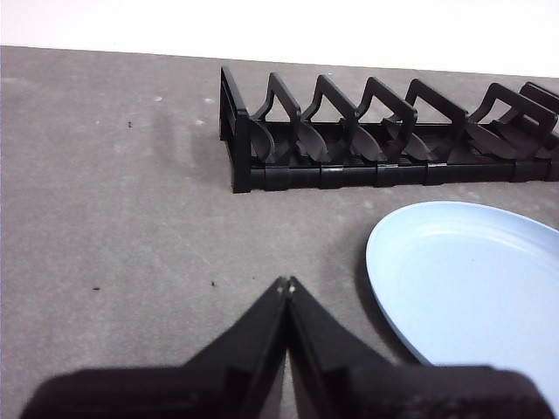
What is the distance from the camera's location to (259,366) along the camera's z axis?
0.080 metres

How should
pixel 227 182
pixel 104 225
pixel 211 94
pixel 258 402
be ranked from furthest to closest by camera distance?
pixel 211 94 > pixel 227 182 > pixel 104 225 > pixel 258 402

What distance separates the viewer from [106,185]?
340 millimetres

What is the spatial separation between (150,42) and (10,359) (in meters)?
0.569

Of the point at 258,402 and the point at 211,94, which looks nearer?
the point at 258,402

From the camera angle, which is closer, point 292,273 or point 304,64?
point 292,273

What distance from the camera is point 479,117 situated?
51.1cm

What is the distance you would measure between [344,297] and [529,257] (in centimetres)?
16.5

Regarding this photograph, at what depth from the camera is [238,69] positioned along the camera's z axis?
0.645 meters

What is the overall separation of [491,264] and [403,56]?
56.9 cm

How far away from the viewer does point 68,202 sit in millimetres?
316

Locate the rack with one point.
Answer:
[384, 144]

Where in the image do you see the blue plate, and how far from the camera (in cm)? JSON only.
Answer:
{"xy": [476, 288], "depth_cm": 29.2}

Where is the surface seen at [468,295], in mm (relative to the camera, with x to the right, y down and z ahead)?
(130, 61, 285)

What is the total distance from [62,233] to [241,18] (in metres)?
0.508

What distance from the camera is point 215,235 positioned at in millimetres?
307

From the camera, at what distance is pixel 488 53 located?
80.7 cm

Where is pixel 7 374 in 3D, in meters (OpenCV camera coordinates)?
(-0.141, 0.083, 0.200)

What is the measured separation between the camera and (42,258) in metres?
0.265
